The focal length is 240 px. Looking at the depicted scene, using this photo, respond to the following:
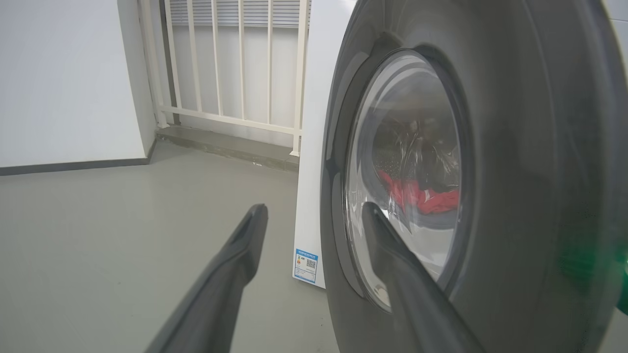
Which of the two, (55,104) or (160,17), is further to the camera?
(160,17)

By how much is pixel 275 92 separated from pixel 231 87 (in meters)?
0.299

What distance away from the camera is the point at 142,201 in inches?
42.94

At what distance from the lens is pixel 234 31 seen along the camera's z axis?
1291mm

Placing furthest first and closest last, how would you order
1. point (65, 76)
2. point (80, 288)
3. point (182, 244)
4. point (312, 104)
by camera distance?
point (65, 76), point (182, 244), point (80, 288), point (312, 104)

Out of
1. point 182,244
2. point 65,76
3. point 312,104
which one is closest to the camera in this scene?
point 312,104

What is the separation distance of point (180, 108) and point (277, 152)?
736mm

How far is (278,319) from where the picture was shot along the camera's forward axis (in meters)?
0.640

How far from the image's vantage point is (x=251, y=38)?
4.186 feet

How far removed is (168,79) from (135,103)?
33.5cm

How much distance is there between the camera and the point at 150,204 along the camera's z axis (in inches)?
42.30

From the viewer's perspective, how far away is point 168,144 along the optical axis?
1.742 meters

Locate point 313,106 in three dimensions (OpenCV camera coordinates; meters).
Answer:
(-0.001, -0.177, 0.496)

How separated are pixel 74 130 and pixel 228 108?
819mm

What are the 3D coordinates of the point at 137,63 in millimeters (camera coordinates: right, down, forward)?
(-1032, -744, 1335)

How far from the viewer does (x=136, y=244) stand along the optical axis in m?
0.838

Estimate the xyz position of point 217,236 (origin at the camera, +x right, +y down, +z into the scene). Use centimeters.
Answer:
(-37.4, 17.5, 91.4)

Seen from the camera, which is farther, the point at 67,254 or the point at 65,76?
the point at 65,76

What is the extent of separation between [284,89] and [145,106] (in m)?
0.896

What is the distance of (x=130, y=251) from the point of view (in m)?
0.811

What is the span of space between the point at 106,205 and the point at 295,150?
94.9cm

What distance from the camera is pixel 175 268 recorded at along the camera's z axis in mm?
762

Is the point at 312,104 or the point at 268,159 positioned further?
the point at 268,159
